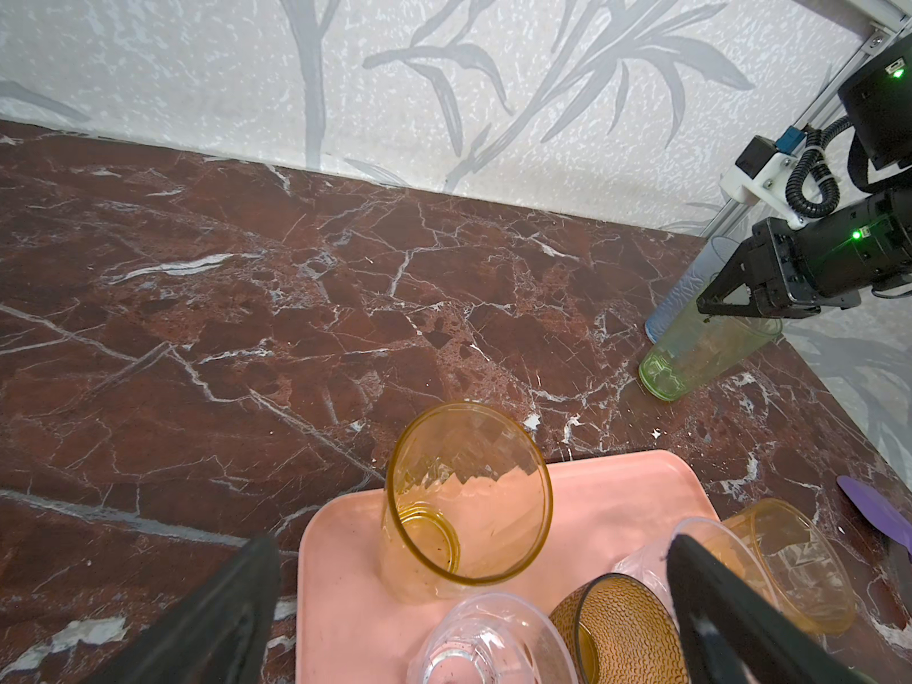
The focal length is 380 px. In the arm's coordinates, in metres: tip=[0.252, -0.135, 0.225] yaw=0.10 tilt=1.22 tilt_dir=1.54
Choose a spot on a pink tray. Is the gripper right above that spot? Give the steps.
Pink tray: at (625, 497)
Going straight down, the gripper lands at: (363, 654)
Offset right in the image ≈ 0.229 m
Offset up in the image ≈ 0.118 m
Image right, in the arm's axes = (cos(yaw), sin(yaw)) = (cos(0.10), sin(0.10)) = (0.995, 0.100)
Image up, in the arm's axes = (-sin(yaw), cos(yaw)) = (-0.100, 0.995)
Move = offset right * image right + offset up * image up = 0.229 * (0.995, 0.100) + 0.118 * (-0.100, 0.995) = (0.216, 0.140) m
Goal = tip + move = (0.252, -0.135) + (0.216, 0.140) = (0.468, 0.005) m
Length of the move = sqrt(0.216^2 + 0.140^2) = 0.257 m
Lined up (within 0.02 m)? 0.257 >= 0.02, so no
